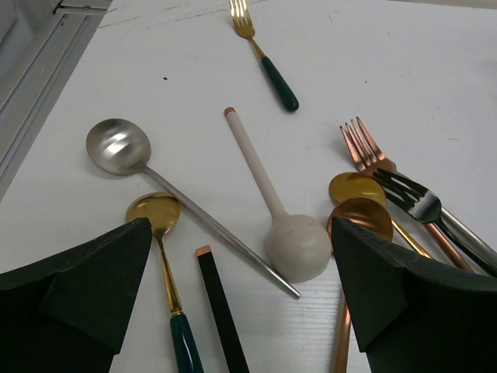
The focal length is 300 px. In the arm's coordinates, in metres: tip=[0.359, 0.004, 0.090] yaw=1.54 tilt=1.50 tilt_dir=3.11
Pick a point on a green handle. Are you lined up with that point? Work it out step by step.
Green handle: pixel (156, 212)
Where the gripper would land if lowered vertically: (236, 278)
Error right in the picture ≈ -0.061 m
Error up in the picture ≈ 0.045 m
Picture right, in the arm's axes = (cos(yaw), sin(yaw)) = (cos(1.54), sin(1.54)) = (0.031, 1.000)
Picture up, in the arm's axes = (-sin(yaw), cos(yaw)) = (-1.000, 0.031)
Move = error right × picture right + error up × picture up = -0.061 × (0.031, 1.000) + 0.045 × (-1.000, 0.031) = (-0.047, -0.060) m
Goal = tip + move = (0.359, 0.004) + (-0.047, -0.060) = (0.312, -0.056) m
Length of the move = √((-0.047)² + (-0.060)²) = 0.076 m
Lined up (within 0.02 m)? 0.076 ≥ 0.02, so no
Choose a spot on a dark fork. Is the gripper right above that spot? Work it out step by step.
Dark fork: pixel (408, 195)
Where the gripper would land if lowered vertically: (236, 278)
Error right in the picture ≈ 0.135 m
Error up in the picture ≈ 0.063 m
Picture right, in the arm's axes = (cos(yaw), sin(yaw)) = (cos(1.54), sin(1.54)) = (0.031, 1.000)
Picture up, in the arm's axes = (-sin(yaw), cos(yaw)) = (-1.000, 0.031)
Move = error right × picture right + error up × picture up = 0.135 × (0.031, 1.000) + 0.063 × (-1.000, 0.031) = (-0.059, 0.137) m
Goal = tip + move = (0.359, 0.004) + (-0.059, 0.137) = (0.300, 0.141) m
Length of the move = √((-0.059)² + 0.137²) = 0.149 m
Lined up (within 0.02 m)? 0.149 ≥ 0.02, so no
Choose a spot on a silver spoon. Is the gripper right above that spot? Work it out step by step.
Silver spoon: pixel (119, 147)
Where the gripper would land if lowered vertically: (236, 278)
Error right in the picture ≈ -0.097 m
Error up in the picture ≈ 0.097 m
Picture right, in the arm's axes = (cos(yaw), sin(yaw)) = (cos(1.54), sin(1.54)) = (0.031, 1.000)
Picture up, in the arm's axes = (-sin(yaw), cos(yaw)) = (-1.000, 0.031)
Move = error right × picture right + error up × picture up = -0.097 × (0.031, 1.000) + 0.097 × (-1.000, 0.031) = (-0.100, -0.094) m
Goal = tip + move = (0.359, 0.004) + (-0.100, -0.094) = (0.259, -0.090) m
Length of the move = √((-0.100)² + (-0.094)²) = 0.137 m
Lined up (within 0.02 m)? 0.137 ≥ 0.02, so no
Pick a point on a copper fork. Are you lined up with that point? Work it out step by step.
Copper fork: pixel (361, 148)
Where the gripper would land if lowered vertically: (236, 278)
Error right in the picture ≈ 0.109 m
Error up in the picture ≈ 0.115 m
Picture right, in the arm's axes = (cos(yaw), sin(yaw)) = (cos(1.54), sin(1.54)) = (0.031, 1.000)
Picture up, in the arm's axes = (-sin(yaw), cos(yaw)) = (-1.000, 0.031)
Move = error right × picture right + error up × picture up = 0.109 × (0.031, 1.000) + 0.115 × (-1.000, 0.031) = (-0.112, 0.113) m
Goal = tip + move = (0.359, 0.004) + (-0.112, 0.113) = (0.247, 0.117) m
Length of the move = √((-0.112)² + 0.113²) = 0.159 m
Lined up (within 0.02 m)? 0.159 ≥ 0.02, so no
